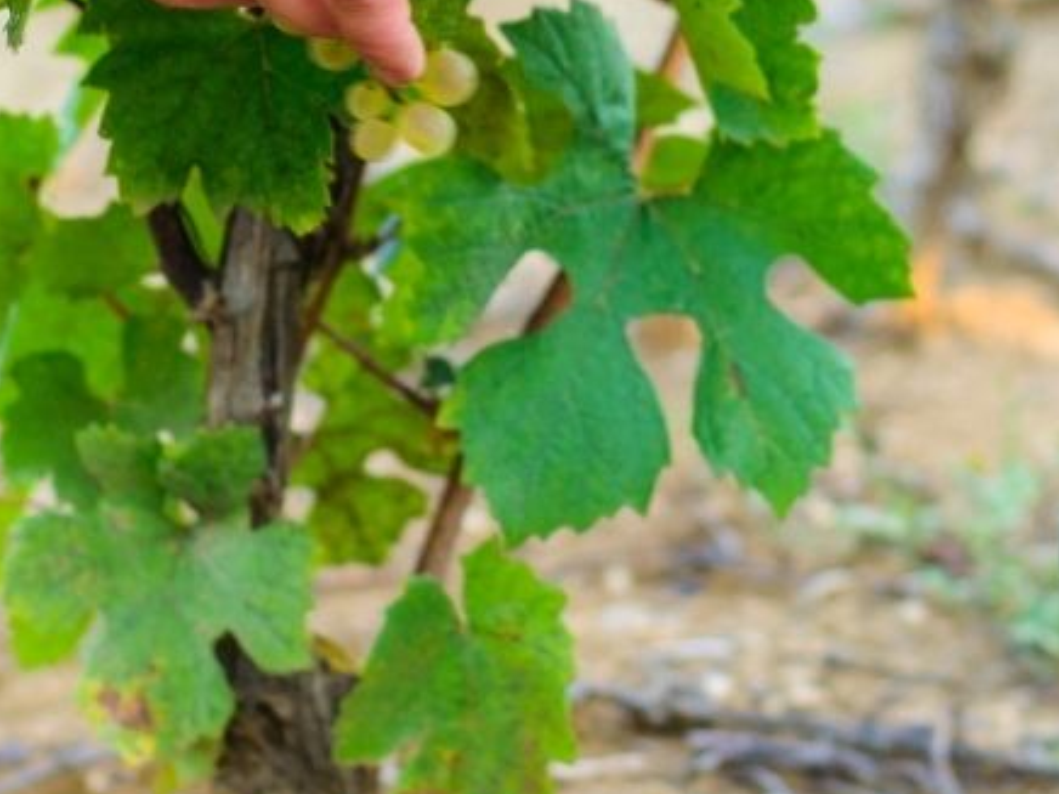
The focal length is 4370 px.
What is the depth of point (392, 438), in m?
1.243
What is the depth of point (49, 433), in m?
1.155
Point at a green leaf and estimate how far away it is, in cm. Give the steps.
Location: (618, 275)
Opposite edges: (397, 333), (904, 280)
Apparent span = √((904 − 397)² + (333 − 280)²) = 510 px
True span ≈ 13.4 cm
Distance from the camera = focal length × true span / apparent span = 4370 × 13.4 / 510 = 114.8 cm
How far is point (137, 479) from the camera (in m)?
1.127
